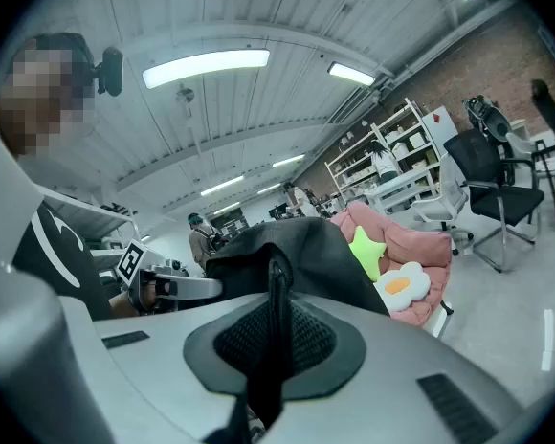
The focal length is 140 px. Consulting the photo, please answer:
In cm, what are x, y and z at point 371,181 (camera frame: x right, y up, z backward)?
(260.4, 112.6, -349.5)

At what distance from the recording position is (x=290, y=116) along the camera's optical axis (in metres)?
2.859

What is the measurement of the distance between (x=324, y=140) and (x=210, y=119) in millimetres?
3956

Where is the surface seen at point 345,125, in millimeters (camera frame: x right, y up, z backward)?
(2086, 2947, -3685)

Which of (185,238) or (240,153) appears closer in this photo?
(240,153)

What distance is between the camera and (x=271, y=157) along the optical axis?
175.24 inches

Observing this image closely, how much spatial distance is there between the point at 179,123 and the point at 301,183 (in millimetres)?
4655

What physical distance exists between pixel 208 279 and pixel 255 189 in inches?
212.40

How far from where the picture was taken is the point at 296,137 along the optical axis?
3.837 meters

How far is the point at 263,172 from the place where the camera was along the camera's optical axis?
190.75 inches

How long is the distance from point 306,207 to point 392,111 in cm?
321.1

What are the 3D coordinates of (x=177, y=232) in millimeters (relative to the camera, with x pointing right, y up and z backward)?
(-3373, -342, -4320)

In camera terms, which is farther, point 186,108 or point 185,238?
point 185,238

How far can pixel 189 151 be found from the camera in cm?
230.1

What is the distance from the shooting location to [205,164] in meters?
3.063

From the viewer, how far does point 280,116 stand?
2739 mm

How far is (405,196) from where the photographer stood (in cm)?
148.1

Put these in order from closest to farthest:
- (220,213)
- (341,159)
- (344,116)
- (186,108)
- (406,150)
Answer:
1. (186,108)
2. (406,150)
3. (344,116)
4. (341,159)
5. (220,213)

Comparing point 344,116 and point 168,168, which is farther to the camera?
point 344,116

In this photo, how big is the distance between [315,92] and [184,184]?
3749mm

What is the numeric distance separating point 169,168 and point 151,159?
513 mm

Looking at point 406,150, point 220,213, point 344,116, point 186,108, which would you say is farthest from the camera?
point 220,213

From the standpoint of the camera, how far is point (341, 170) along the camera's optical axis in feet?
14.227
